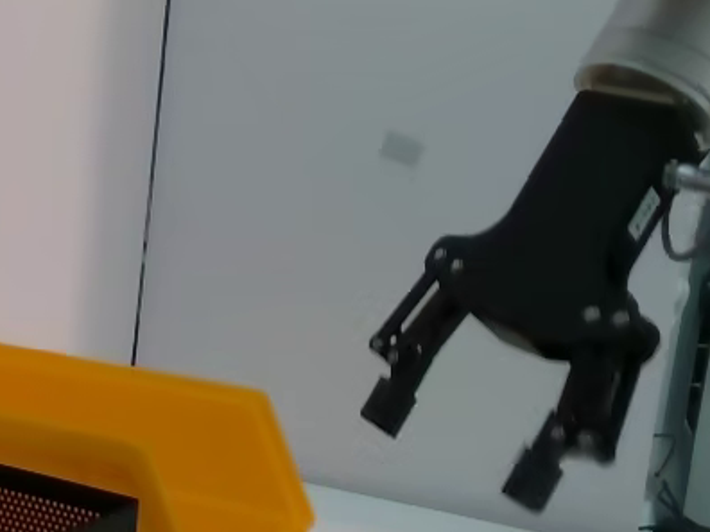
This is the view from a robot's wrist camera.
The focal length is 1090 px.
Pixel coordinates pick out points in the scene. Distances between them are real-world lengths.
**Question:** Determine the distance from the spot at pixel (314, 425) to the spot at pixel (671, 452).
**Answer:** 179.9 cm

**Question:** need distance the spot at pixel (146, 522) to the spot at pixel (493, 101)
**Answer:** 47.2 cm

**Question:** How far from the camera would you say the spot at pixel (493, 101) is?
**Answer:** 79.7 cm

**Question:** Find the distance between the spot at pixel (185, 205) and the spot at pixel (282, 237).
**Answer:** 8.4 cm

